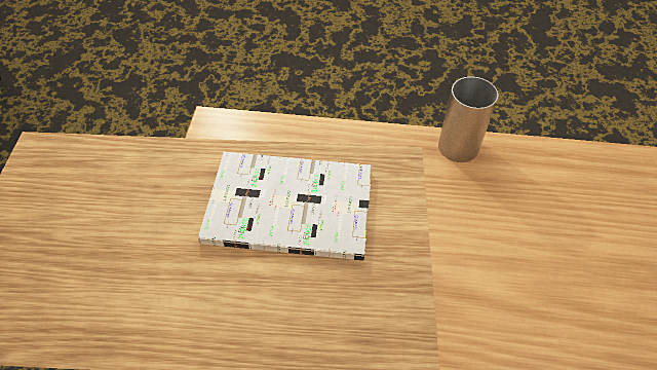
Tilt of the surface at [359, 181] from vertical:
90 degrees
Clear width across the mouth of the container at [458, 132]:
0.058 meters
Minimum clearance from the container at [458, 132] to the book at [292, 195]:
0.111 meters
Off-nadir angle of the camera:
37 degrees
